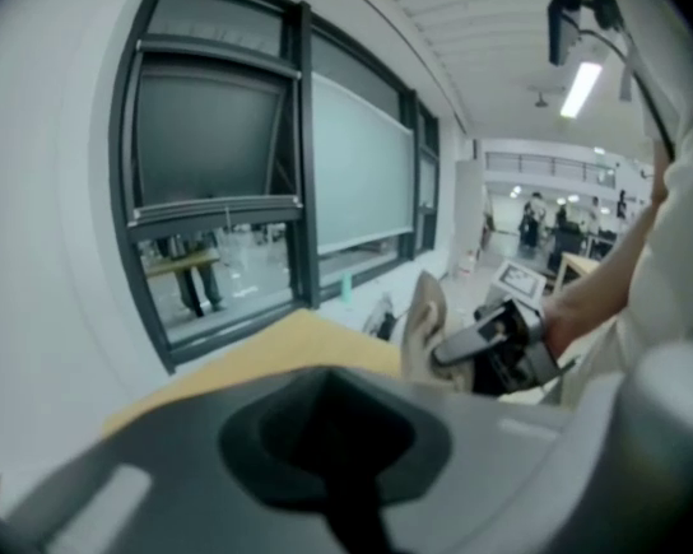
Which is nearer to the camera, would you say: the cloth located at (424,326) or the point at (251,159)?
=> the cloth located at (424,326)
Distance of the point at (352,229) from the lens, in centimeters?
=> 151 centimeters
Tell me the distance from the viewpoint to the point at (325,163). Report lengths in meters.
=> 1.16 meters
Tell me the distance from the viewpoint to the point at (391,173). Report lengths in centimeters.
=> 173 centimeters
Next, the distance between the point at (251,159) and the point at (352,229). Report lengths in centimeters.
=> 88 centimeters
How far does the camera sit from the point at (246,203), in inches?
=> 31 inches
